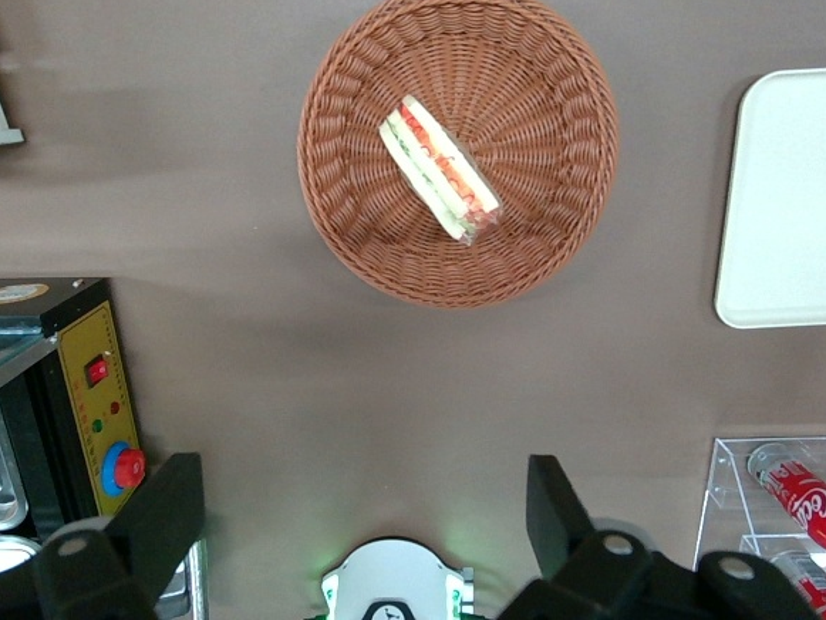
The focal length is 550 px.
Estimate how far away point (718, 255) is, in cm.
58.7
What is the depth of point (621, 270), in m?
0.595
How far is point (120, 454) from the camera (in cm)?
62.3
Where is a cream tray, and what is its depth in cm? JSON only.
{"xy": [799, 201], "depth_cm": 56.6}
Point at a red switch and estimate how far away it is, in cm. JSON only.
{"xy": [97, 370], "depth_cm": 58.0}
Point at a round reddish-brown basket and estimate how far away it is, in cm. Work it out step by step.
Position in the image: (364, 80)
Edge pixels: (297, 145), (617, 145)
Size in the image = 617 − 297 = 320 px
True size ≈ 29.2 cm
Depth = focal length × true size / size in the image = 550 × 29.2 / 320 = 50.2 cm
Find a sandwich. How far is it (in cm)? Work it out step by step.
Position in the image: (440, 171)
Edge pixels: (414, 188), (463, 151)
Size in the image = √((463 − 414)² + (188 − 151)²) = 61 px
True size ≈ 5.2 cm
Depth = focal length × true size / size in the image = 550 × 5.2 / 61 = 46.9 cm
